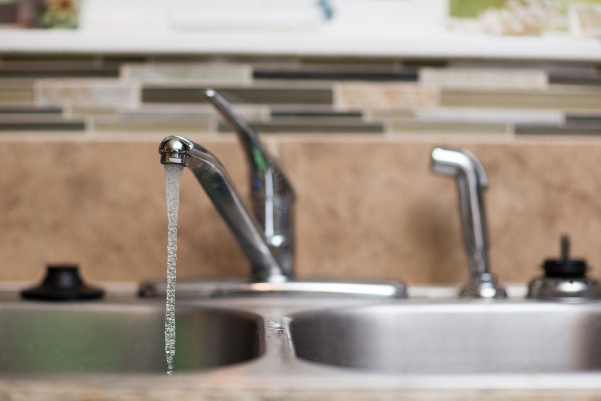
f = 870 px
The true width of the faucet handle lever is 37 mm.
End to end, the faucet base near (275, 289) spans about 260 mm.
Physically, the black drain stopper near (62, 285) is about 78 mm in length.
